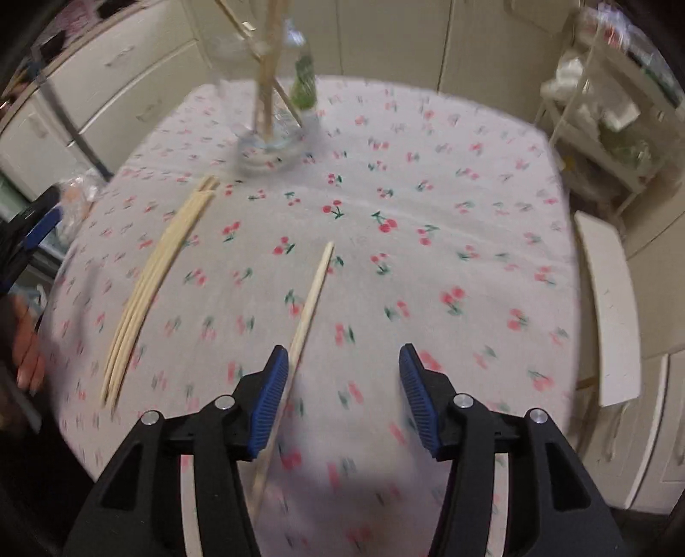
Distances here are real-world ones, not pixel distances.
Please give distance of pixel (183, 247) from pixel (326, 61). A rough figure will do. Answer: Approx. 102cm.
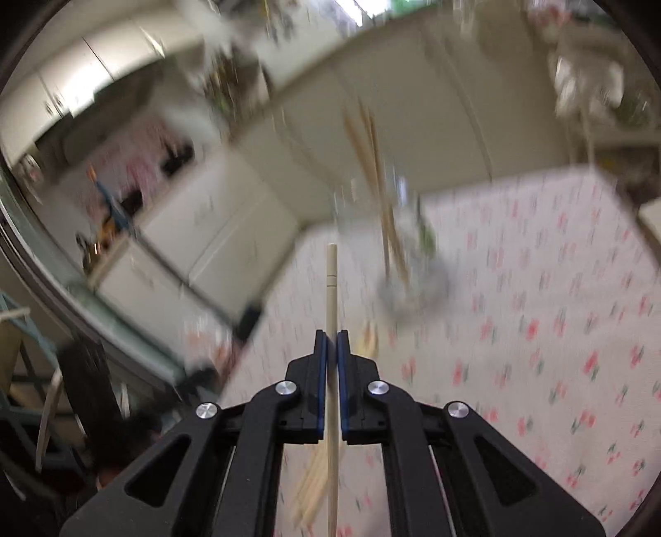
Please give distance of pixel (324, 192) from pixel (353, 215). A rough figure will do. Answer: Approx. 113cm.
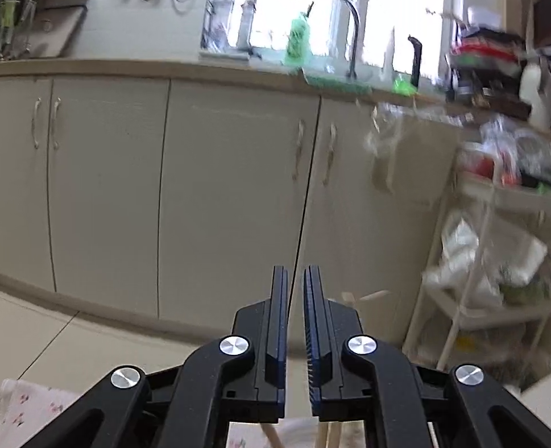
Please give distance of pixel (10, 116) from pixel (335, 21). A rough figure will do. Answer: Approx. 131cm.
